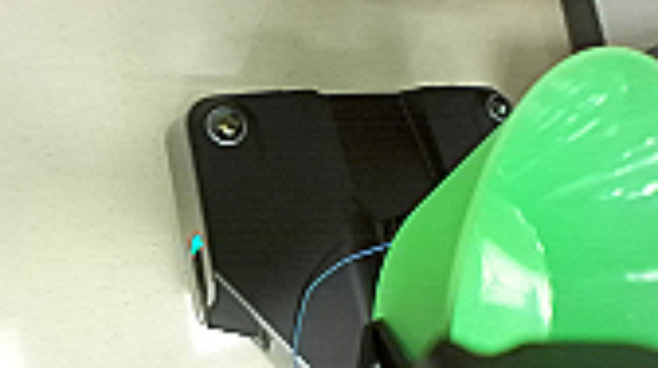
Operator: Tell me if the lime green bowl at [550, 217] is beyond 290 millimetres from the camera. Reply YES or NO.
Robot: NO
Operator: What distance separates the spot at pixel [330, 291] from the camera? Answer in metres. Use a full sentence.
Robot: The distance from the camera to the spot at pixel [330, 291] is 0.480 metres.
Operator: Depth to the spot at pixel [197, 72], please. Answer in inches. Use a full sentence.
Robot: Looking through the camera, the spot at pixel [197, 72] is about 31.9 inches away.
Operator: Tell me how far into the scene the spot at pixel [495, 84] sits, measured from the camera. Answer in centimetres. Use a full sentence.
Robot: From the lens, the spot at pixel [495, 84] is about 117.6 centimetres away.
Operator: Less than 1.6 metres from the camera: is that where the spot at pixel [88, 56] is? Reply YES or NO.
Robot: YES
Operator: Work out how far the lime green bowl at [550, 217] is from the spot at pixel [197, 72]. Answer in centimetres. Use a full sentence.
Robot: Taking depth into account, the lime green bowl at [550, 217] and the spot at pixel [197, 72] are 79.6 centimetres apart.
